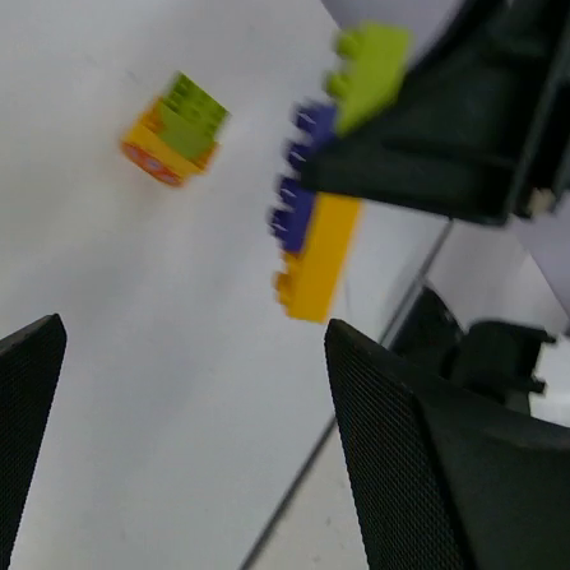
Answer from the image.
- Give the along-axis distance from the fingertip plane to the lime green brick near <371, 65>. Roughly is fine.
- Roughly 4 inches ahead of the tips.
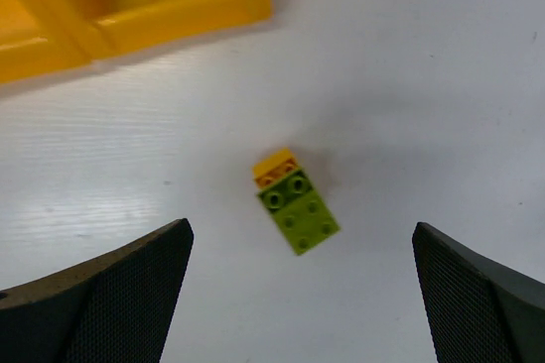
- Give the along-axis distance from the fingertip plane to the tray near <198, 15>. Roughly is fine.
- Roughly 6 inches ahead of the tips.
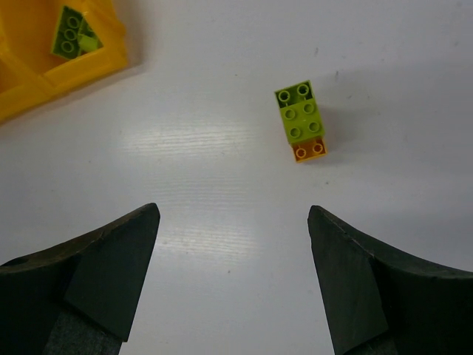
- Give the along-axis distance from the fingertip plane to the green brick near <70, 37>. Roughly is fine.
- Roughly 12 inches ahead of the tips.
